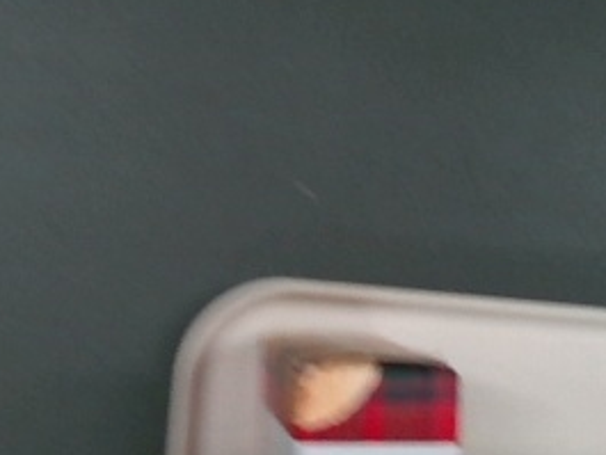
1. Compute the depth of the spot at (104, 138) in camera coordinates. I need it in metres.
About 0.28 m from the camera.
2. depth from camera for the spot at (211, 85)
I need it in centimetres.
Looks like 29 cm.
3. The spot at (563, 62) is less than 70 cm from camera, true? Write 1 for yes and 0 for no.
1
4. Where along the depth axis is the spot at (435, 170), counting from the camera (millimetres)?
That's 294 mm.
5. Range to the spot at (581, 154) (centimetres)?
Depth: 30 cm.
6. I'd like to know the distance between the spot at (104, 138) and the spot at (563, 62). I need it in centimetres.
Roughly 15 cm in a straight line.
